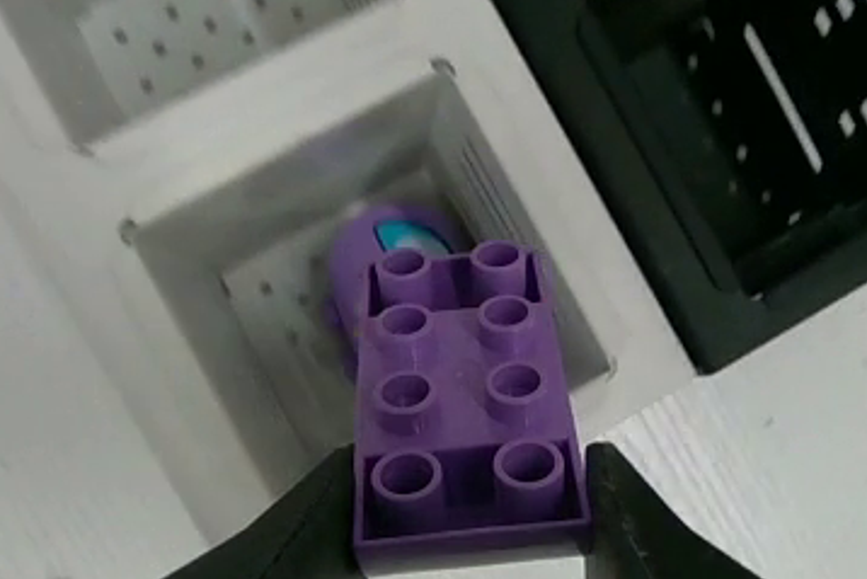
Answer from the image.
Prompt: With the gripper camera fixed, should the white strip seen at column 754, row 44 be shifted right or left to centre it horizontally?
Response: Left.

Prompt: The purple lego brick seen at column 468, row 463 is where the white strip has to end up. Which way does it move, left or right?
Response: Left.

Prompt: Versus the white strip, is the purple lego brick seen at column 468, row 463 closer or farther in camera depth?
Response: Closer.

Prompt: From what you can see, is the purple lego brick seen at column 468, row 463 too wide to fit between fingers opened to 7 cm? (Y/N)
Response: N.

